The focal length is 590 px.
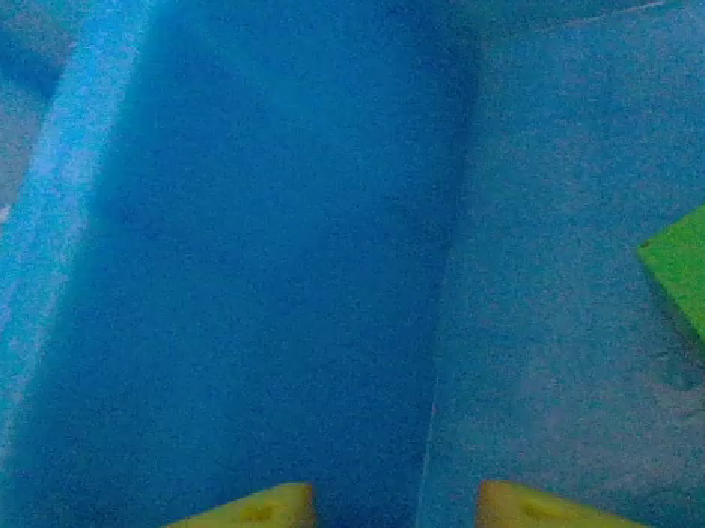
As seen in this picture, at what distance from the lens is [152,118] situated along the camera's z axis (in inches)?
3.73

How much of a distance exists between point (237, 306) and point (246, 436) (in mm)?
24

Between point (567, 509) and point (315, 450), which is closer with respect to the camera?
point (567, 509)

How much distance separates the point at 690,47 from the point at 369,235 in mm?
102

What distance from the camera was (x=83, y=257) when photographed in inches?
3.32

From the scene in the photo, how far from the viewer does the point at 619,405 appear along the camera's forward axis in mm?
135

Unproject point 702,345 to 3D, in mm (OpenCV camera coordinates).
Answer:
(68, 16, 109)

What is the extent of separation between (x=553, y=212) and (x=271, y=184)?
85 mm

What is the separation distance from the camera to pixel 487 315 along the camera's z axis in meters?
0.161

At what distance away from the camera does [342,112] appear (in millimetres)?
134

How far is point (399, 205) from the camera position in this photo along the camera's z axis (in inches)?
5.97

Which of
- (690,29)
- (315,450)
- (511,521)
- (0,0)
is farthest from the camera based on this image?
(0,0)

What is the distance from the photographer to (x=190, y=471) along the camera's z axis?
0.097m

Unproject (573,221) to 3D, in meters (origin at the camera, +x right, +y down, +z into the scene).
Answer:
(0.060, -0.011, 0.158)

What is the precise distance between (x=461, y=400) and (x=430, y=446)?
15 mm

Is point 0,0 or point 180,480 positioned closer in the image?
point 180,480

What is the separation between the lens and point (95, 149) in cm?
8.8

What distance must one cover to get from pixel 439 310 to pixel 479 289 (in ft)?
0.042

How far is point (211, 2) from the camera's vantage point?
0.344 feet

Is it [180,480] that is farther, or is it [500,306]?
[500,306]

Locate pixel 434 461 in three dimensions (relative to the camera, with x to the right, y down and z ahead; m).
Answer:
(0.022, 0.053, 0.154)

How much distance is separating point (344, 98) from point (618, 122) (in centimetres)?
7.9

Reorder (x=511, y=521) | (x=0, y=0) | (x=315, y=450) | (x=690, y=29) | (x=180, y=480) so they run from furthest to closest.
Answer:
(x=0, y=0), (x=690, y=29), (x=315, y=450), (x=180, y=480), (x=511, y=521)
